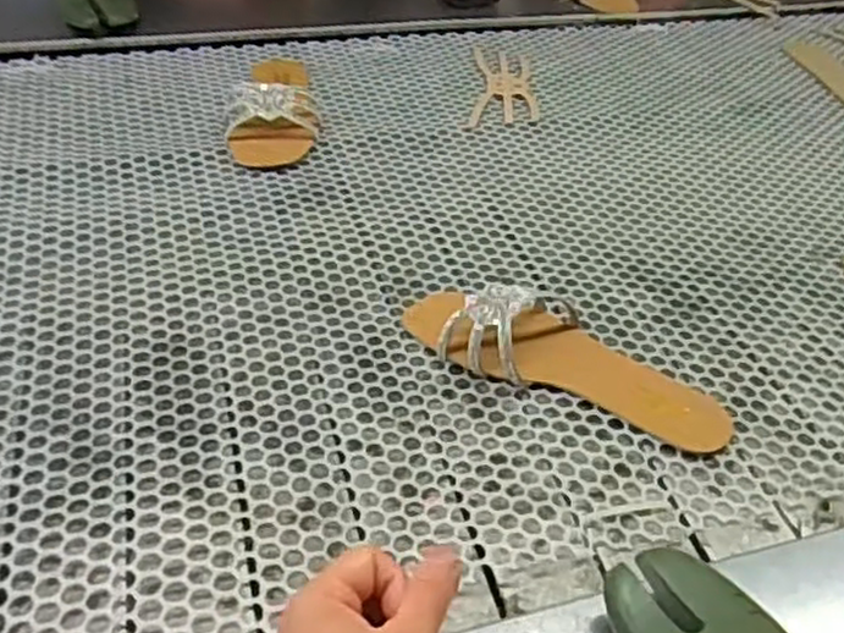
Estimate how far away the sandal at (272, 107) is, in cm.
92.7
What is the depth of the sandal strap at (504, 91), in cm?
102.3
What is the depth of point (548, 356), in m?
0.621
